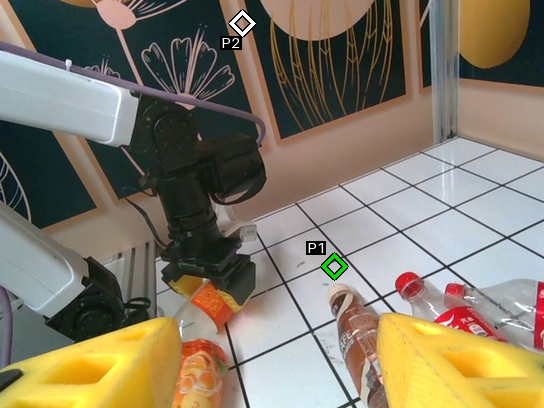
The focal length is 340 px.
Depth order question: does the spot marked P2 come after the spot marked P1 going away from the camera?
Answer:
Yep
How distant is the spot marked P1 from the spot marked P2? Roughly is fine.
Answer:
About 45 cm
